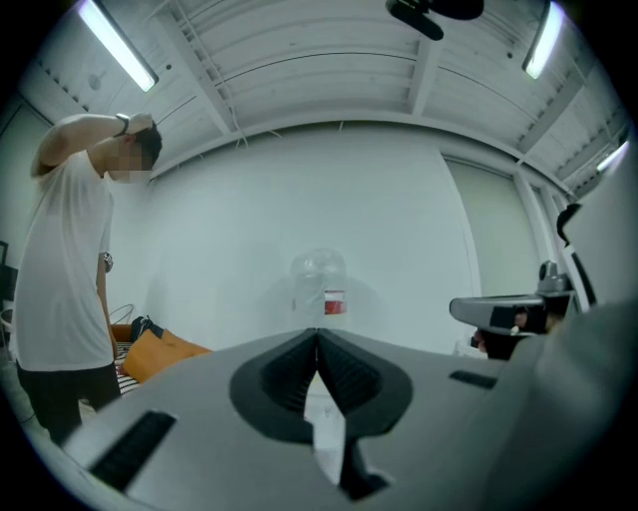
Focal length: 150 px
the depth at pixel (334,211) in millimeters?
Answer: 1017
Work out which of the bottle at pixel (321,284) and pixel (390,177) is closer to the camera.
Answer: bottle at pixel (321,284)
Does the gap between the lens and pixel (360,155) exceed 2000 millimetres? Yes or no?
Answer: no
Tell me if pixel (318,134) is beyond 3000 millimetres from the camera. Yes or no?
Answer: no
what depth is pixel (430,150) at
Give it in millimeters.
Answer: 1084
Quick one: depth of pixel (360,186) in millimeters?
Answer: 1047
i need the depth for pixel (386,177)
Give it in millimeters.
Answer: 1044
